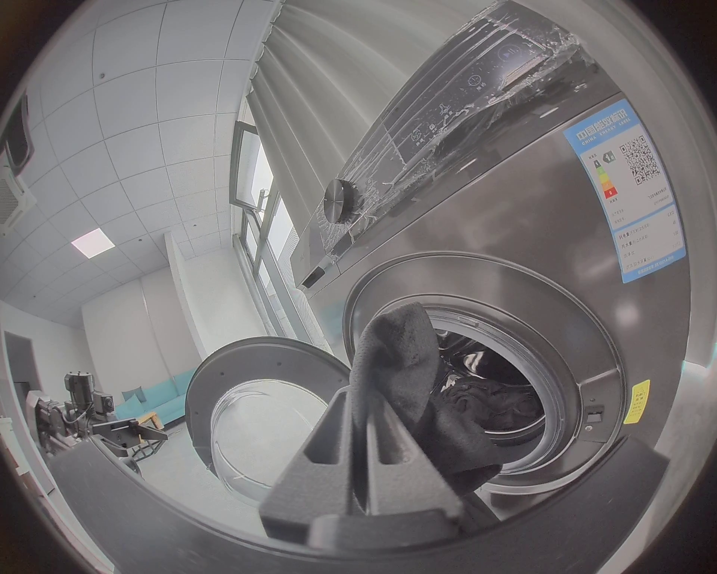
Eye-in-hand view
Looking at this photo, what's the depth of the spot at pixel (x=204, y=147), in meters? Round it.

Approximately 1.47 m.

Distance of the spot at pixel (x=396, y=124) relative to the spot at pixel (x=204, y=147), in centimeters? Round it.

approx 258 cm

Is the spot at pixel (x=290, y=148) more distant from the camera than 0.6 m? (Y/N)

Y

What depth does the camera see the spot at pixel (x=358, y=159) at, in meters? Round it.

That's 0.21 m.

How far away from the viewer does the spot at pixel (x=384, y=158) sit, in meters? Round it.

The depth is 0.17 m.

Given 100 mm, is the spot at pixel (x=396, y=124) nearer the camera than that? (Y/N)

N

